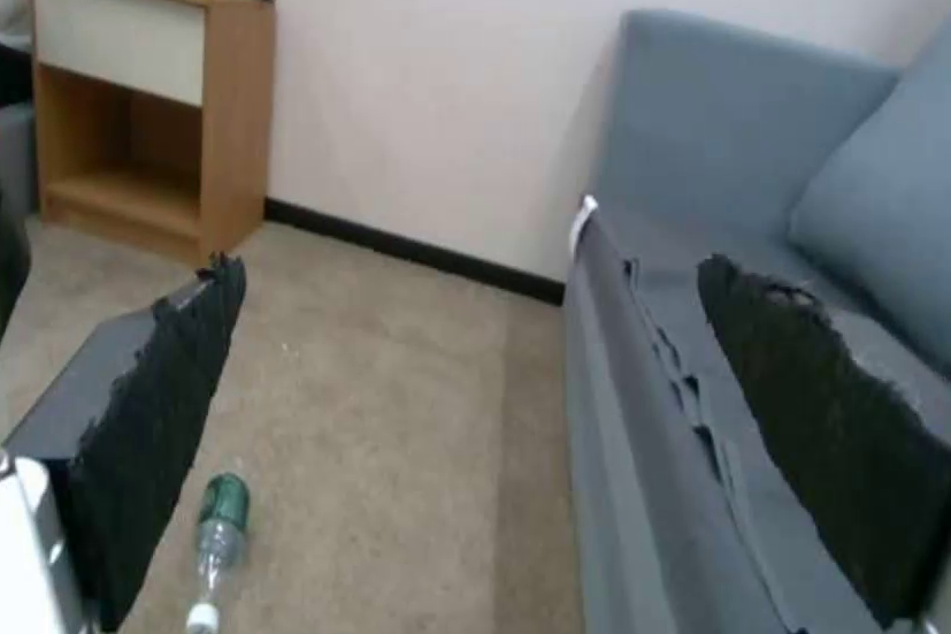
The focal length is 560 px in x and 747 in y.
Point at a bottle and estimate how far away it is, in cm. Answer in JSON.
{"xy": [216, 541], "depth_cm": 65.2}
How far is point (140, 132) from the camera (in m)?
1.521
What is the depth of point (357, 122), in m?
1.443
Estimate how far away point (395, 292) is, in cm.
134.4
